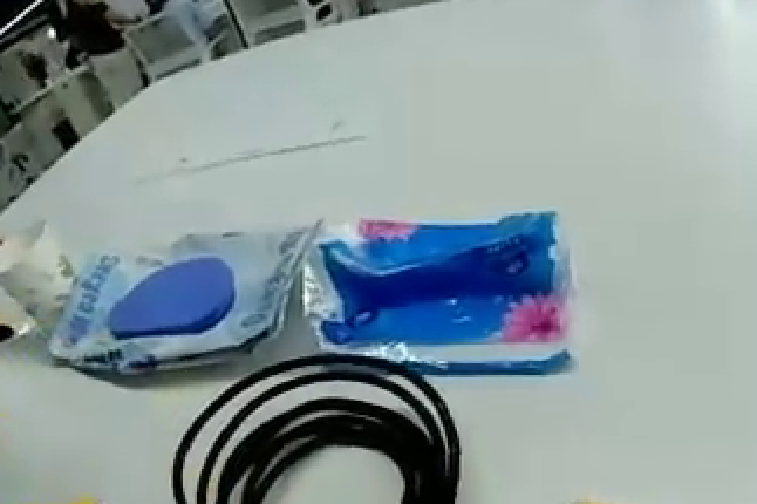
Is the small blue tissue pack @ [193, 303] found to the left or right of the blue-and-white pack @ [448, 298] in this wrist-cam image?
left
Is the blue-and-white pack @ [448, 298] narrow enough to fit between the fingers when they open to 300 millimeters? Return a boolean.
true
